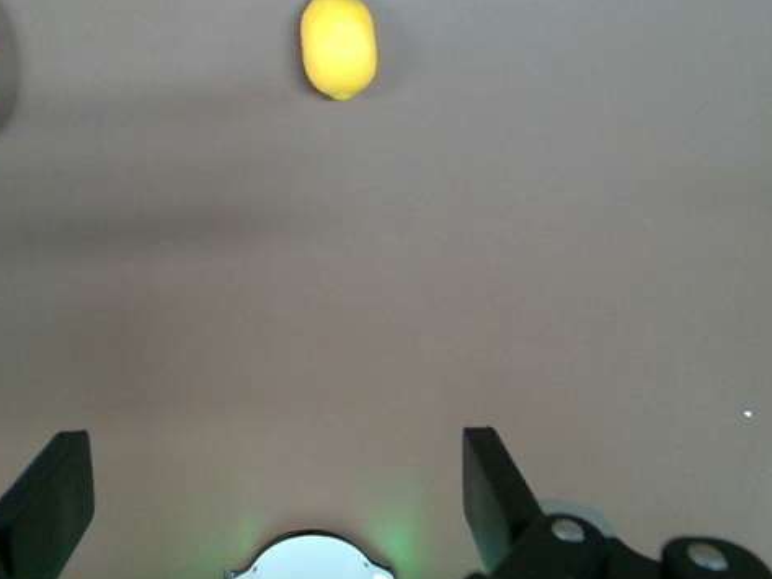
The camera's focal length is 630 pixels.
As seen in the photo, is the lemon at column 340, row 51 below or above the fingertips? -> In the photo, the lemon at column 340, row 51 is above the fingertips.
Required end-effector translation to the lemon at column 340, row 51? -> Roughly 2.9 cm to the right, 14.2 cm up and 34.2 cm forward.
